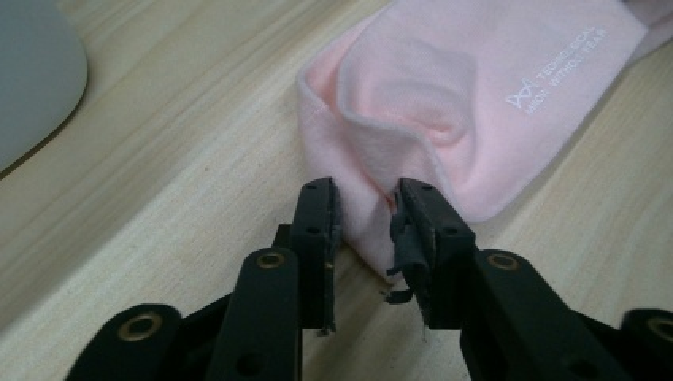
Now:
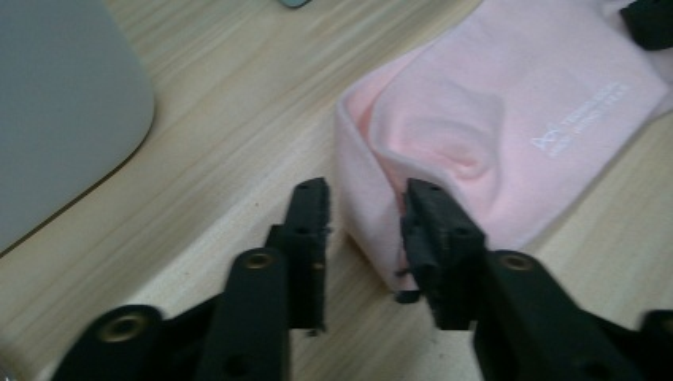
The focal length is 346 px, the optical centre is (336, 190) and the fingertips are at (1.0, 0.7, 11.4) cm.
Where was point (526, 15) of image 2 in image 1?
out of view
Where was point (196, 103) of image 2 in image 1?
[135, 64]
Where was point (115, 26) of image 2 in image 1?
out of view
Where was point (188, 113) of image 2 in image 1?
[127, 75]
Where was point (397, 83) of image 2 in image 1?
[362, 44]
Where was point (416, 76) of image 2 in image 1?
[382, 36]
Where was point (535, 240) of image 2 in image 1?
[512, 204]
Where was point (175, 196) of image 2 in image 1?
[117, 163]
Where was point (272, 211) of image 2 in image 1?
[223, 175]
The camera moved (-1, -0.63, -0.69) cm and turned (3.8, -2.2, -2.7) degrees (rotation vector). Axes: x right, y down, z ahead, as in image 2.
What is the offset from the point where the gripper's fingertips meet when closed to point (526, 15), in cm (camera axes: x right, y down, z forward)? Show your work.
Match in image 1: out of view, so can't triangulate
Depth by eye ≈ 14.8 cm
Right of the camera = (x − centre x) × depth / focal length = (526 − 336) × 14.8 / 346 = 8.1 cm
Down from the camera = (y − centre y) × depth / focal length = (15 − 190) × 14.8 / 346 = -7.5 cm
From the fingertips = (right, down, depth) − fingertips = (8.1, -7.5, 14.8) − (1.0, 0.7, 11.4) = (7.1, -8.2, 3.4) cm
Is that point where the fingertips would close? no
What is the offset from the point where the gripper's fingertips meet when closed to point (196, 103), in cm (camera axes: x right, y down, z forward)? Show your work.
Match in image 1: (135, 64)
Lens distortion: small
Without the rotation = (135, 64) rotated by (-3.8, 2.2, 2.7) degrees = (162, 83)
Parallax in x = 162 − 196 = -34 px
Pixels from centre = 162 − 336 = -174 px
Depth = (focal length × move right − pixels from centre × move ahead) / parallax = (346 × (-1) − (-174) × (-0.69)) / (-34) = (-346 − 120.06) / (-34) = -466.06 / (-34) = 13.7 cm
Right of the camera = (x − centre x) × depth / focal length = (196 − 336) × 13.7 / 346 = -5.5 cm
Down from the camera = (y − centre y) × depth / focal length = (103 − 190) × 13.7 / 346 = -3.4 cm
From the fingertips = (right, down, depth) − fingertips = (-5.5, -3.4, 13.7) − (1.0, 0.7, 11.4) = (-6.5, -4.1, 2.3) cm
Is that point where the fingertips would close? no
